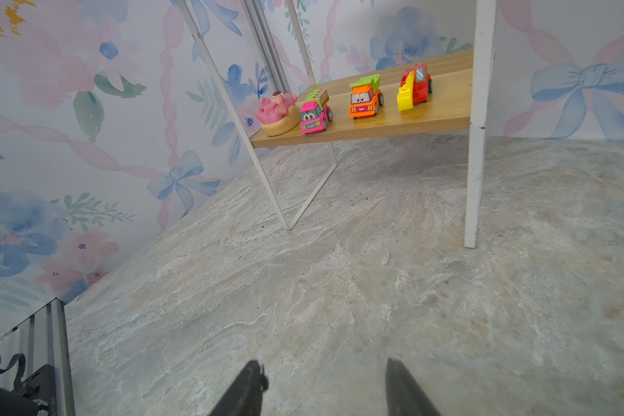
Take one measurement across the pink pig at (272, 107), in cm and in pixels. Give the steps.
Actual size ≈ 4.7 cm
Edges: (261, 121), (285, 92)
Apparent size = √((285 − 261)² + (121 − 92)²) = 38 px
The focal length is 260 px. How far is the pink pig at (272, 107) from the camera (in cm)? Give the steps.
Distance from the camera = focal length × actual size ÷ apparent size = 260 × 4.7 ÷ 38 = 32.2 cm
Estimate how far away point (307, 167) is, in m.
0.624
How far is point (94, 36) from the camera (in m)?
0.502
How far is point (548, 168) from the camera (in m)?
0.380
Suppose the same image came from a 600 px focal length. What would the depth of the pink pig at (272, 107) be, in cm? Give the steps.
Distance from the camera = focal length × actual size ÷ apparent size = 600 × 4.7 ÷ 38 = 74.2 cm
